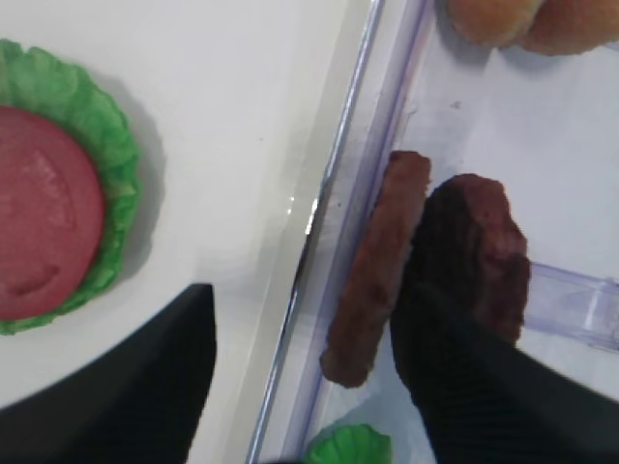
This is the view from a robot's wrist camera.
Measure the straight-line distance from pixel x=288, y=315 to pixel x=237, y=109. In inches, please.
4.0 in.

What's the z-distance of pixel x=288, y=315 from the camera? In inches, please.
9.1 in.

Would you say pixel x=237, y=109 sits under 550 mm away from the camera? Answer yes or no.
Yes.

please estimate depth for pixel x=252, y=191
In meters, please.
0.226 m.

